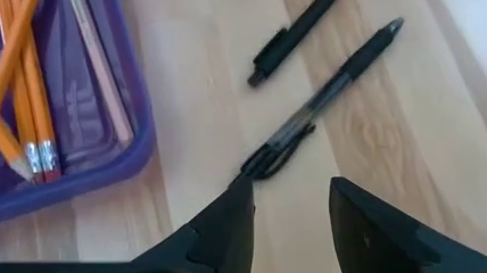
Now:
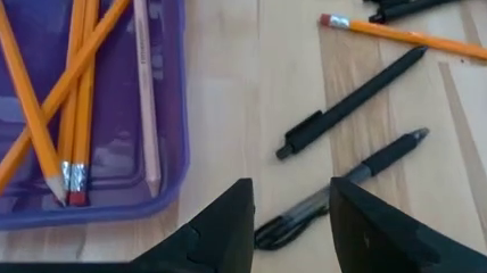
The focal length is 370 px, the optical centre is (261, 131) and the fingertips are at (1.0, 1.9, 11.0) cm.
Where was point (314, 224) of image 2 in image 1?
[303, 143]
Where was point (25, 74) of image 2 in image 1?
out of view
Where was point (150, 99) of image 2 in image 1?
[101, 59]
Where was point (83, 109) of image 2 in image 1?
[34, 84]
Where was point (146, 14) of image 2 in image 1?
out of view
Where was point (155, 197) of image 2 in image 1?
[131, 155]
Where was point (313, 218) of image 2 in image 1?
[301, 138]
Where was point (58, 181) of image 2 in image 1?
[26, 168]
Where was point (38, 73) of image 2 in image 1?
out of view
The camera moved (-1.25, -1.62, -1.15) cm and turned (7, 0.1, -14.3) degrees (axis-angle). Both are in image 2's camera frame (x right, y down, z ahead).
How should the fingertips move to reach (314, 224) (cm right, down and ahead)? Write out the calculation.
In image 1: (303, 143)
Lens distortion: small
Corrected for the turn = (303, 143) rotated by (-7, -0.1, 14.3) degrees = (293, 198)
Disparity in y = 198 - 224 = -26 px
Pixels from centre = 198 - 131 = 67 px
Depth = (focal length * move down - pixels from centre * move ahead) / disparity = (370 * (-1.62) - 67 * (-1.15)) / (-26) = (-599.4 - (-77.05)) / (-26) = -522.35 / (-26) = 20.1 cm
Right of the camera = (x - centre x) * depth / focal length = (314 - 261) * 20.1 / 370 = 2.9 cm
Down from the camera = (y - centre y) * depth / focal length = (224 - 131) * 20.1 / 370 = 5.1 cm
From the fingertips = (right, down, depth) - fingertips = (2.9, 5.1, 20.1) - (1.0, 1.9, 11.0) = (1.9, 3.2, 9.1) cm
Between the fingers? no
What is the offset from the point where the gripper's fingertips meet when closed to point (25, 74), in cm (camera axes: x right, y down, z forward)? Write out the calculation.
In image 1: out of view, so can't triangulate
Depth by eye: about 19.5 cm
Right of the camera: about -12.6 cm
Down from the camera: about -3.0 cm
From the fingertips = (right, down, depth) - fingertips = (-12.6, -3.0, 19.5) - (1.0, 1.9, 11.0) = (-13.6, -4.9, 8.5) cm
Between the fingers? no
